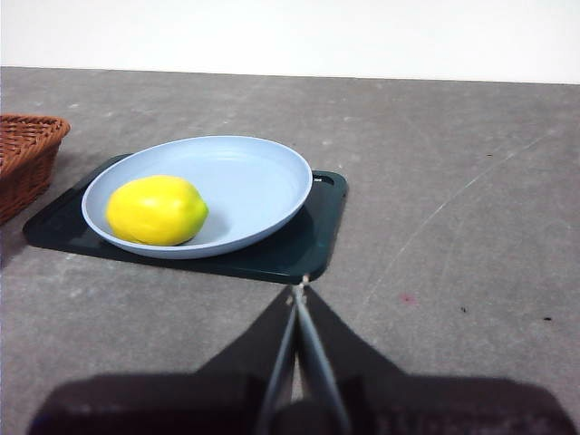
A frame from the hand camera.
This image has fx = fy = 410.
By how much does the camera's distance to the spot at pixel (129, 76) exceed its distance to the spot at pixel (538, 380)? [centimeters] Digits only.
53.3
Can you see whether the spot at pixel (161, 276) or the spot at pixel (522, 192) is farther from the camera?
spot at pixel (522, 192)
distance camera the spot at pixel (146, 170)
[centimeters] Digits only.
41.6
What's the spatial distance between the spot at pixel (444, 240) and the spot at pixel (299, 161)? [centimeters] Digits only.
14.8
